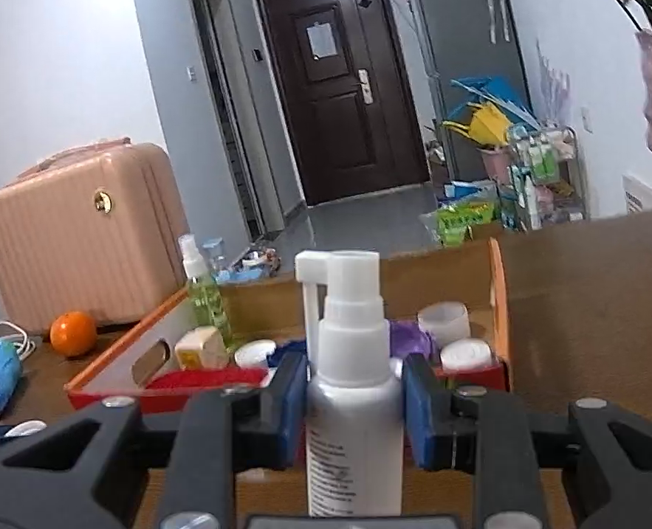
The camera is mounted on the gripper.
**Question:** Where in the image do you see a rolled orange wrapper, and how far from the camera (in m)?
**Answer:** not in frame

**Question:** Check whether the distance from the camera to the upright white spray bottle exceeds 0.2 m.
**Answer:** no

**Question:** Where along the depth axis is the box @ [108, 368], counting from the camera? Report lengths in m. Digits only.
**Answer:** 0.44

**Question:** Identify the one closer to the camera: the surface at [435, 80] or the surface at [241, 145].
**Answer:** surface at [435, 80]

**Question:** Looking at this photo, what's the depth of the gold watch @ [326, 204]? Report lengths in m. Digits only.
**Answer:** gold watch not visible

